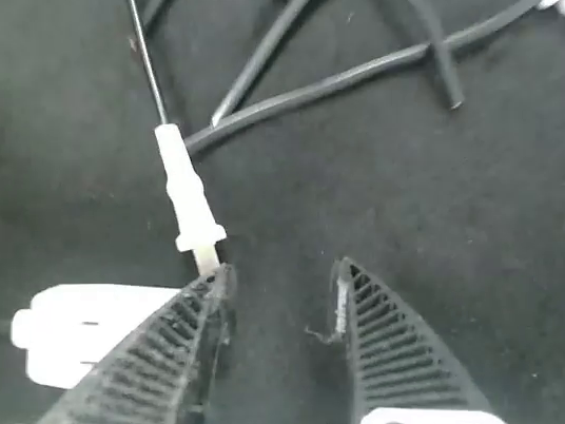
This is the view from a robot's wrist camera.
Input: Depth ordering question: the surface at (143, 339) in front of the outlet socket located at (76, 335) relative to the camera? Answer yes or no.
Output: Yes
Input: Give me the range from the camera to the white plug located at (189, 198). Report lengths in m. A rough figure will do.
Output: 0.16
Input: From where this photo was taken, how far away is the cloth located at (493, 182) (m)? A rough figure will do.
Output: 0.17
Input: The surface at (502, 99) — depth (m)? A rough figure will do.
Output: 0.17
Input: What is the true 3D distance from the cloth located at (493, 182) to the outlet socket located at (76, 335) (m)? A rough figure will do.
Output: 0.15
